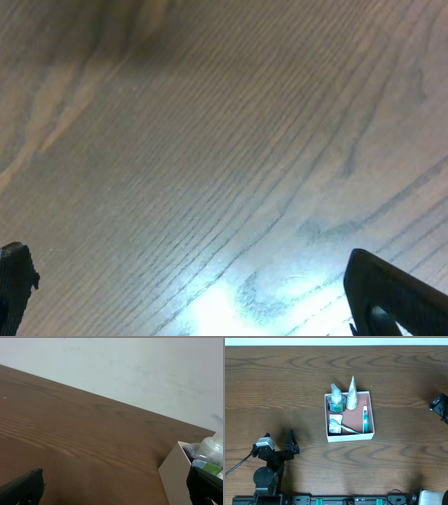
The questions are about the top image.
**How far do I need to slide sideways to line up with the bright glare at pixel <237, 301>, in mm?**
Right: 41 mm

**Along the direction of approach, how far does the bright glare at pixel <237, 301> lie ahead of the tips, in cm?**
Approximately 11.0 cm

